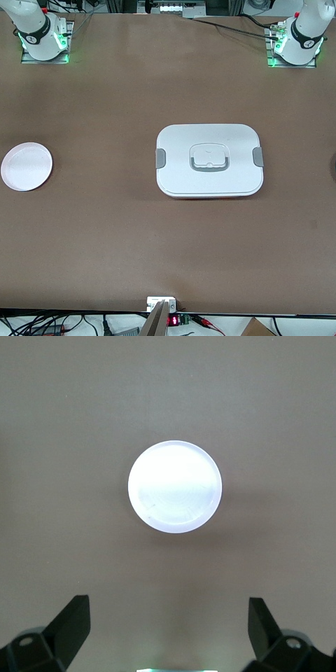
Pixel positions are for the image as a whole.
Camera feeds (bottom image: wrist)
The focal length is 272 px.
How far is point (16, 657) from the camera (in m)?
0.097
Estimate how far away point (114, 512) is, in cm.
56.3
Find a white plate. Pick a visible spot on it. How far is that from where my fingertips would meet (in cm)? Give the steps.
Where the fingertips would meet: at (171, 603), depth ≈ 16.4 cm
White plate: at (174, 486), depth ≈ 54.7 cm
Forward = object depth - fingertip depth = 54.7 - 16.4 = 38.3 cm
Right of the fingertips ≈ -1.9 cm
Down from the fingertips ≈ -9.7 cm
Total distance = sqrt(forward^2 + right^2 + down^2) = sqrt(38.3^2 + (-1.9)^2 + (-9.7)^2) = 39.6 cm
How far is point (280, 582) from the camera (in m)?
0.598
